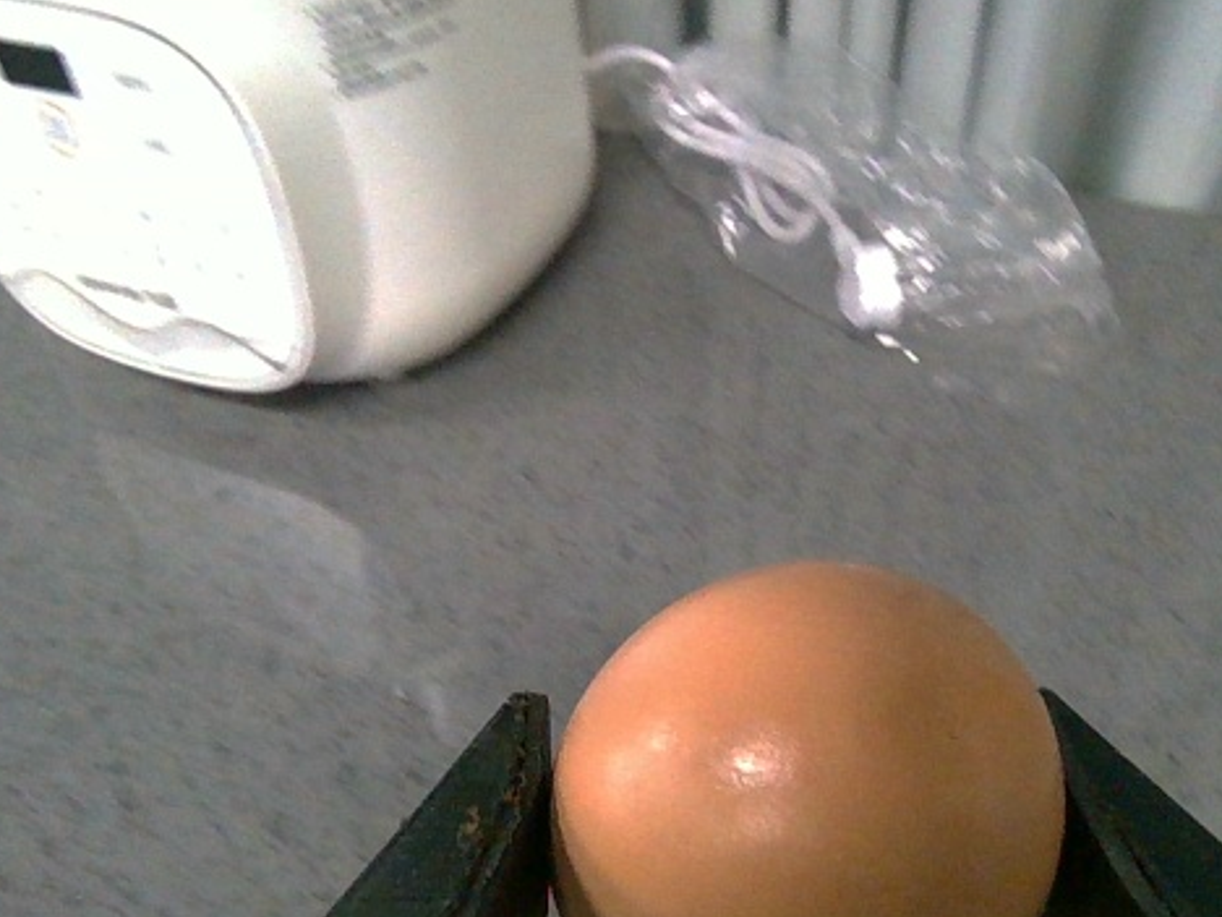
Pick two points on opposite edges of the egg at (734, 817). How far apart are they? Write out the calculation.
Actual size ≈ 4.0 cm
Edges: (554, 817), (1061, 817)
Size in pixels = 1061 − 554 = 507 px
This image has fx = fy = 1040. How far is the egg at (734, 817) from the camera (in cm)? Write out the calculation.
Depth = focal length × actual size / size in pixels = 1040 × 4.0 / 507 = 8.2 cm
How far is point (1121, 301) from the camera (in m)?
0.447
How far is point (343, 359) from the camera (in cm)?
36.6
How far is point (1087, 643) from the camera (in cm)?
31.2
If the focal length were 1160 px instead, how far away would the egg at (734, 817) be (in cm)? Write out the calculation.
Depth = focal length × actual size / size in pixels = 1160 × 4.0 / 507 = 9.2 cm
